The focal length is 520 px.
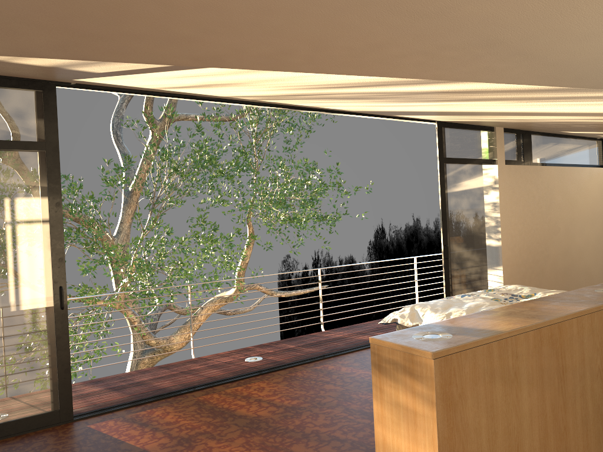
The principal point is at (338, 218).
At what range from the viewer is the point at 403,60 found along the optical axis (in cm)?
255

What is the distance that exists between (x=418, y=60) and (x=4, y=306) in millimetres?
3198

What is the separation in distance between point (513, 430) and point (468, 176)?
4940mm

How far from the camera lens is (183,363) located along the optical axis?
5209 mm

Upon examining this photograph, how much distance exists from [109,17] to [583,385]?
2.50 m

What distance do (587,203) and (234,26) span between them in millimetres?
7378

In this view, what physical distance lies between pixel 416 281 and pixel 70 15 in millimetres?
5953

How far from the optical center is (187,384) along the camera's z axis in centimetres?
454

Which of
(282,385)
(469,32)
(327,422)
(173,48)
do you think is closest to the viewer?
(469,32)

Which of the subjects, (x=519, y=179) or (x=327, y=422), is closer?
(x=327, y=422)

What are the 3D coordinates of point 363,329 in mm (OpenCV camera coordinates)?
(304, 1358, 6326)

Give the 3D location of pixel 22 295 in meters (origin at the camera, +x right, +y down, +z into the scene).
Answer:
(-2.21, 0.54, 3.64)

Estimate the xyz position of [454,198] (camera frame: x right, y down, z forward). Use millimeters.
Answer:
(1429, -239, 6357)

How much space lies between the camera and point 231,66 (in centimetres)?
273

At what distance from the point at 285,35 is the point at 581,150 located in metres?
7.22

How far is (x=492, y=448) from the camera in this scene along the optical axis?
5.85 ft

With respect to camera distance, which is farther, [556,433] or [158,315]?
[158,315]

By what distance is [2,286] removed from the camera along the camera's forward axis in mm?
3577

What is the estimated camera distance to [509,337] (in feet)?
6.08

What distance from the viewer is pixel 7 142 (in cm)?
361

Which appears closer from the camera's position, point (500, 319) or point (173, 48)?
point (500, 319)

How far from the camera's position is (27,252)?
12.0 feet

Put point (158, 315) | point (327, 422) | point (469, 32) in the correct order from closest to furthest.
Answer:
point (469, 32) < point (327, 422) < point (158, 315)
